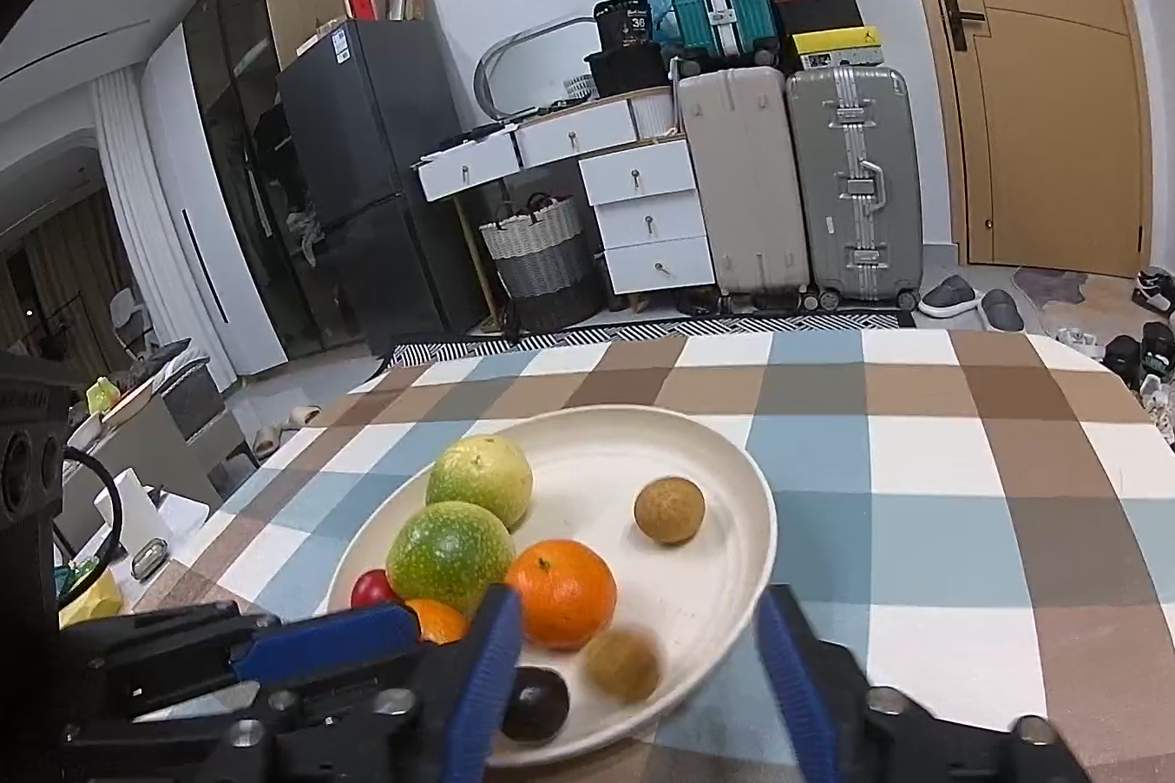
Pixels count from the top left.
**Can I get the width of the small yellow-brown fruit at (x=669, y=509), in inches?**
That'd be about 1.3 in.

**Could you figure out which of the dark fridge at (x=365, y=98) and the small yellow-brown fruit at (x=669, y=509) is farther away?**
the dark fridge

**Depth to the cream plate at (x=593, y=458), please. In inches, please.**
Somewhere near 12.5 in.

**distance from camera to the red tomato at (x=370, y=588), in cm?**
Approximately 22.0 cm.

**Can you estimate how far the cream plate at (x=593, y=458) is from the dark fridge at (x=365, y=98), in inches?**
Straight line: 103.2 in.

